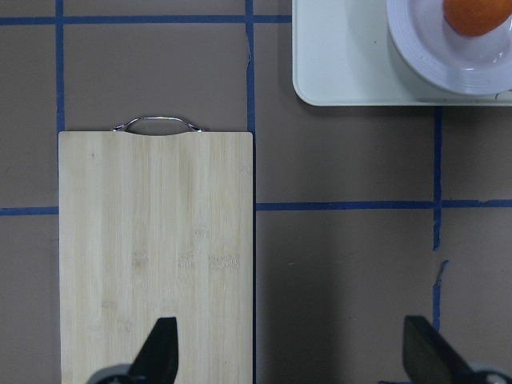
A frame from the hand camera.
How far should I advance the hand so its fingertips are level with the orange at (474, 18)?

I'd say 290 millimeters.

Gripper frame: the orange at (474, 18)'s up/down offset from the tool axis?

Go 231 millimeters up.

What's the left-right separation from the fingertips to the orange at (474, 18)?

237 millimeters right, roughly.

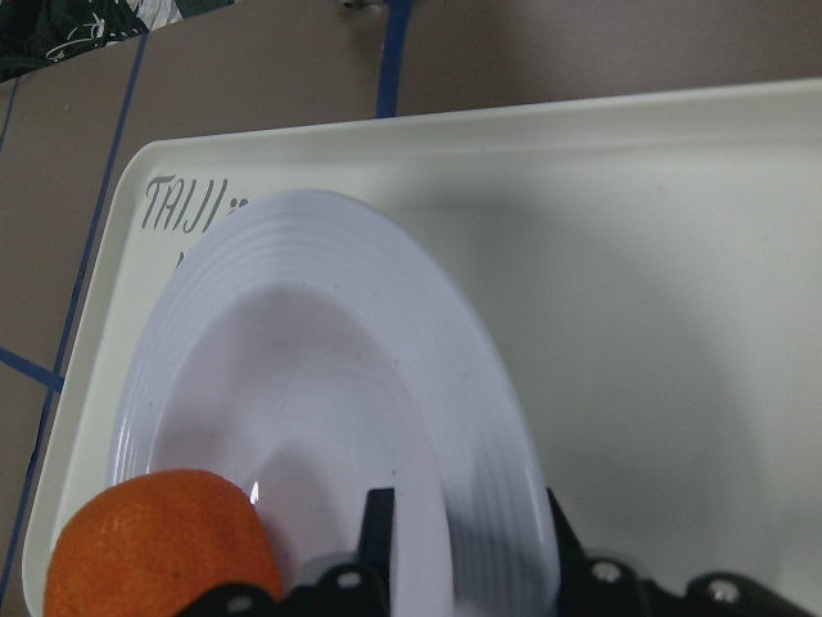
How far should I advance the hand so its fingertips are level with the plate at (315, 366)?

I'd say 22 millimeters.

Gripper frame: the plate at (315, 366)'s up/down offset from the tool axis?

Go 40 millimeters up.

What's the left-right separation from the fingertips to the plate at (315, 366)?

42 millimeters left, roughly.

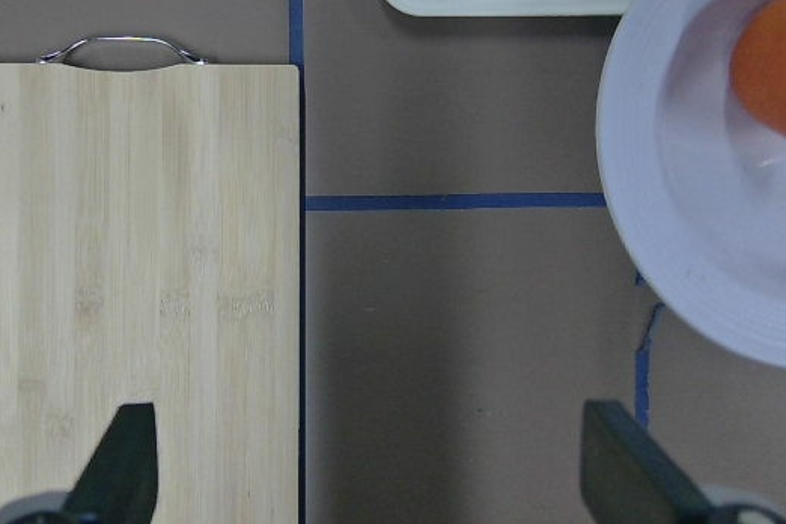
How far should I advance the hand so its fingertips are level with the plate at (690, 167)?

I'd say 256 millimeters.

Gripper frame: the orange at (758, 68)'s up/down offset from the tool axis?

Go 89 millimeters up.

What's the left-right separation from the fingertips to the orange at (758, 68)?

232 millimeters right, roughly.

